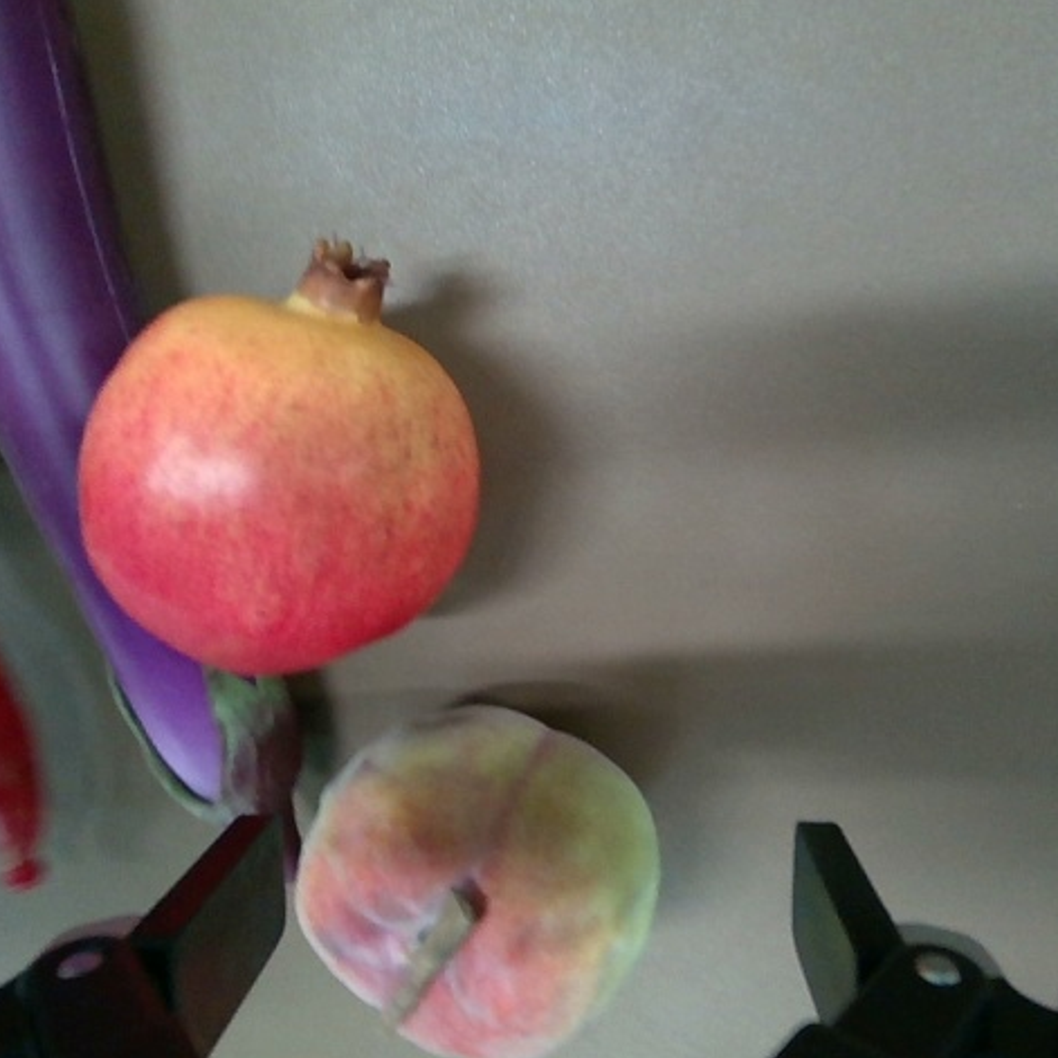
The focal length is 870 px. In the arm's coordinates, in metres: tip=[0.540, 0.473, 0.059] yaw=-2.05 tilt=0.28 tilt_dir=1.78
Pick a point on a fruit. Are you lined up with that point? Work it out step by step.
Fruit: pixel (479, 812)
Where the gripper would land: (611, 687)
Offset right in the picture ~ -0.019 m
Offset up in the picture ~ -0.007 m
Picture right, in the arm's axes = (cos(yaw), sin(yaw)) = (cos(-2.05), sin(-2.05)) = (-0.461, -0.887)
Picture up, in the arm's axes = (-sin(yaw), cos(yaw)) = (0.887, -0.461)
Move = offset right * picture right + offset up * picture up = -0.019 * (-0.461, -0.887) + (-0.007) * (0.887, -0.461) = (0.003, 0.020) m
Target = tip + move = (0.540, 0.473) + (0.003, 0.020) = (0.543, 0.493) m
Length of the move = sqrt(0.003**2 + 0.020**2) = 0.02022 m
Lined up (within 0.02 m)? 0.02022 >= 0.02, so no
